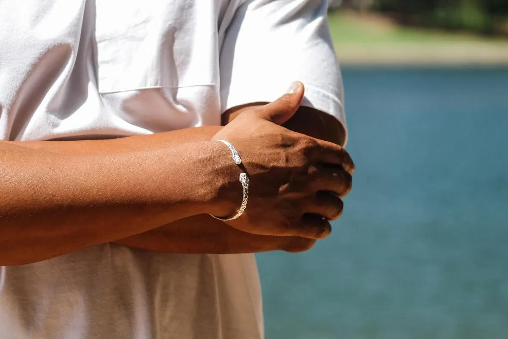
Judging from the image, how far is pixel <247, 181> from pixel <223, 272>?
Options: 0.070 meters | 0.141 meters
Answer: 0.141 meters
What is the Euclidean distance between pixel <104, 13> and the bracelet near <242, 180>?
Options: 0.050 meters | 0.191 meters | 0.098 meters
Answer: 0.191 meters
how far away is the bracelet near <242, 180> from the camera in this shot
Options: 0.285 meters | 1.301 meters | 0.784 meters | 0.473 meters
Answer: 0.784 meters
What distance separates pixel <139, 126> from the camera?
Options: 1.236 meters | 0.843 meters
Answer: 0.843 meters
what depth is pixel <104, 13> at
Options: 0.495 meters | 0.838 meters | 0.293 meters
Answer: 0.838 meters
Along the viewing direction, how far away is pixel <223, 272>?
Options: 0.898 meters | 0.617 meters
Answer: 0.898 meters
